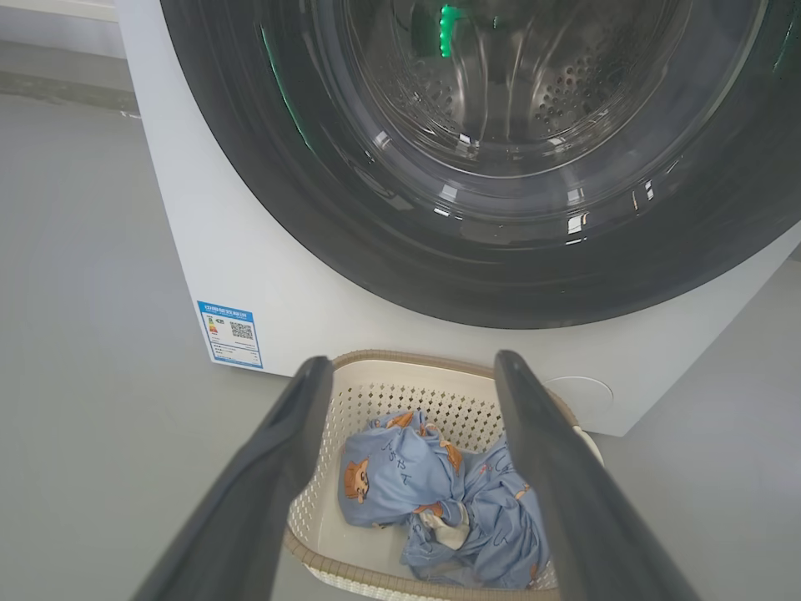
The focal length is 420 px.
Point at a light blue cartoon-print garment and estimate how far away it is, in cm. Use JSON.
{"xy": [405, 470], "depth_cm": 39.8}
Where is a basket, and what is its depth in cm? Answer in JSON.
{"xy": [386, 382], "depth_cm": 48.0}
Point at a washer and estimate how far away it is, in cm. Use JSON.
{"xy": [476, 178], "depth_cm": 37.3}
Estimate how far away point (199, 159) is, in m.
0.358
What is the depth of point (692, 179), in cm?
30.4
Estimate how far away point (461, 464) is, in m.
0.443
